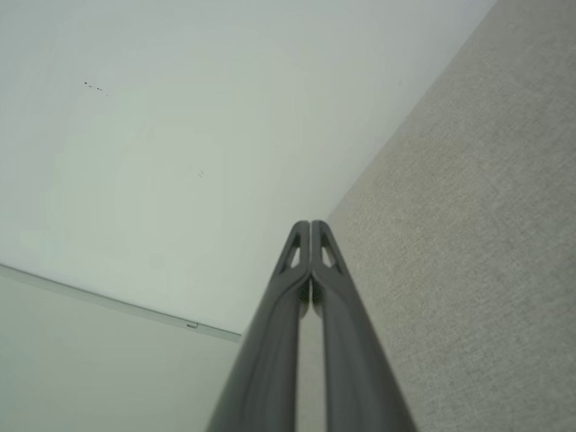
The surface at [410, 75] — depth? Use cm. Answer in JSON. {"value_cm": 52.0}
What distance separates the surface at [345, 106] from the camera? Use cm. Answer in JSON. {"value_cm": 56.8}
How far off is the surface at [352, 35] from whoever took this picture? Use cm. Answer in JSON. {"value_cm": 49.4}
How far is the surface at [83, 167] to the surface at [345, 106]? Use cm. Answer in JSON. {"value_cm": 62.4}
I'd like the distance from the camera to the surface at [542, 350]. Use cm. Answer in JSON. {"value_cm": 13.7}
